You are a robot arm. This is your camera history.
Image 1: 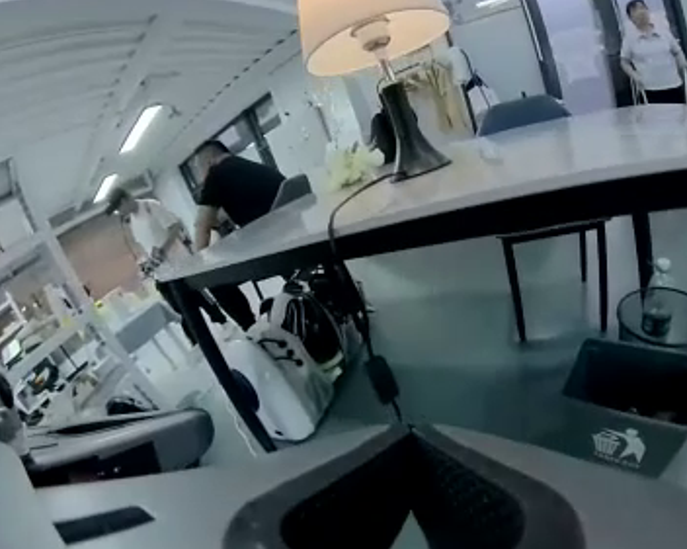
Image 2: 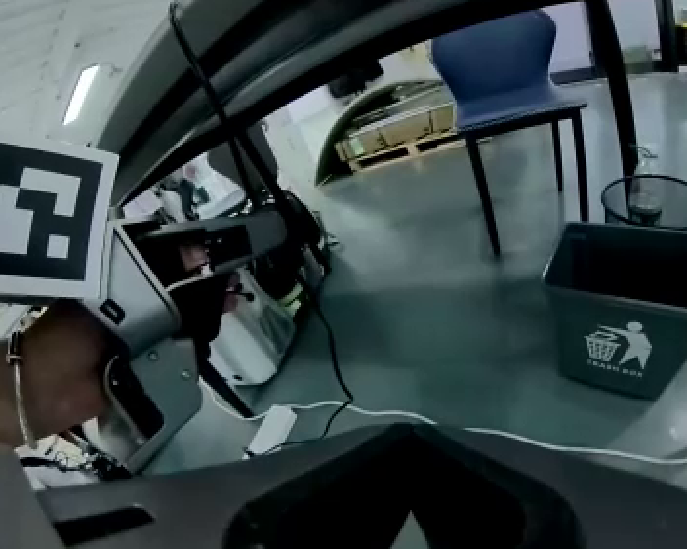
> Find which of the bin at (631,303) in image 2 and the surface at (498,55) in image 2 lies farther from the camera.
the surface at (498,55) in image 2
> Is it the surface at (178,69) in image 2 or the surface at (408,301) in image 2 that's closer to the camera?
the surface at (178,69) in image 2
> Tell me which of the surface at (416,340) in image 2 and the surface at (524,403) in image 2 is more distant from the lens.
the surface at (416,340) in image 2
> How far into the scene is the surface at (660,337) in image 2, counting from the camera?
0.260 metres
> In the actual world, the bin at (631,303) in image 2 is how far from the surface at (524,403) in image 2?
0.338 metres
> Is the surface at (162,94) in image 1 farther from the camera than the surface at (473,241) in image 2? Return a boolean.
true
